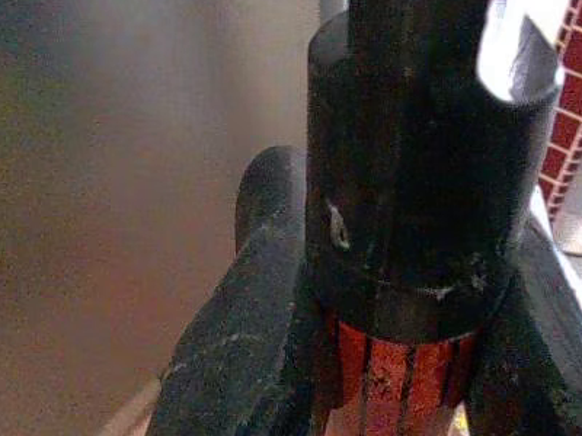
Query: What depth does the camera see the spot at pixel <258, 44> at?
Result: 64.4cm
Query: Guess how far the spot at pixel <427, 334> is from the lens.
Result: 6.6cm
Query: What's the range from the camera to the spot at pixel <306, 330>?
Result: 6.4cm
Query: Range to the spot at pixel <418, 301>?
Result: 6.3cm
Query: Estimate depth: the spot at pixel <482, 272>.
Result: 6.2cm
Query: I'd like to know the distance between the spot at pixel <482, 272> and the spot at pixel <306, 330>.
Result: 2.0cm
